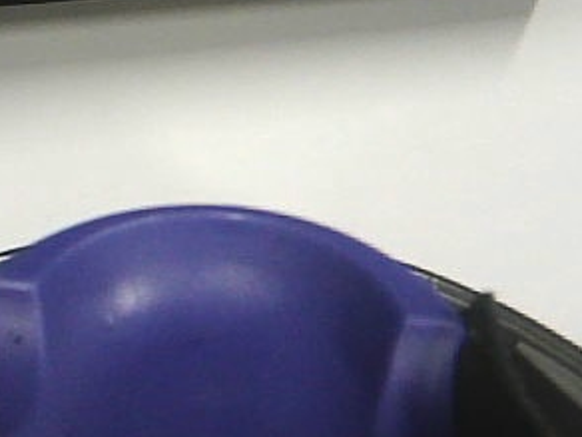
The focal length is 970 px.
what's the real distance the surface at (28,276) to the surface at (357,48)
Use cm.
37.4
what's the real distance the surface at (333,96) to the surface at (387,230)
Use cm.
8.6
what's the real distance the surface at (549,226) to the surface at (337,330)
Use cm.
48.5
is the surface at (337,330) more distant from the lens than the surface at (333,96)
No
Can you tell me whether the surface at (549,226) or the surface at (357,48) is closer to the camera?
surface at (357,48)
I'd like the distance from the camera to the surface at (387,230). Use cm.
52.0
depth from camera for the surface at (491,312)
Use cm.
10.3
